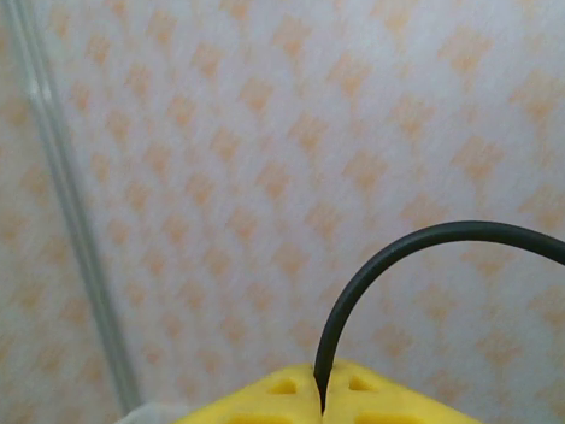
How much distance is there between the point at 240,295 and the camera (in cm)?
77.9

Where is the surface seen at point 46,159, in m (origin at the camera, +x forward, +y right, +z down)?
(0.883, -0.422, -0.094)

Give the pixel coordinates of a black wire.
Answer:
(454, 235)

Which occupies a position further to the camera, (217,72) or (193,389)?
(193,389)

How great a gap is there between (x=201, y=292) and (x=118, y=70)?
38.8 centimetres

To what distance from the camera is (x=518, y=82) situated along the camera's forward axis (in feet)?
1.583

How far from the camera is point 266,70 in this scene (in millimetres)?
642

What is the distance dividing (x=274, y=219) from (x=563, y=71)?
1.372 feet

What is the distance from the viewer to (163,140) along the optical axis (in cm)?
77.3

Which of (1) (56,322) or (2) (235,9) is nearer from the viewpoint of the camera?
(2) (235,9)

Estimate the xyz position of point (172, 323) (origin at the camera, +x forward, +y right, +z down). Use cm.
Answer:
(88.3, -19.9, 20.4)

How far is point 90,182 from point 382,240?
0.560 m

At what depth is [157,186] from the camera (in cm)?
80.8

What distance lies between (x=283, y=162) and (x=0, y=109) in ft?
1.660

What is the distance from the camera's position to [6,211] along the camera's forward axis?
2.702 ft

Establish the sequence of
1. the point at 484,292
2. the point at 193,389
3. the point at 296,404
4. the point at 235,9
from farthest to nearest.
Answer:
the point at 193,389 > the point at 235,9 > the point at 484,292 > the point at 296,404

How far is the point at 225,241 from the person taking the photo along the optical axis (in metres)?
0.763

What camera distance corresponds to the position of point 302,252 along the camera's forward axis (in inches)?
27.18
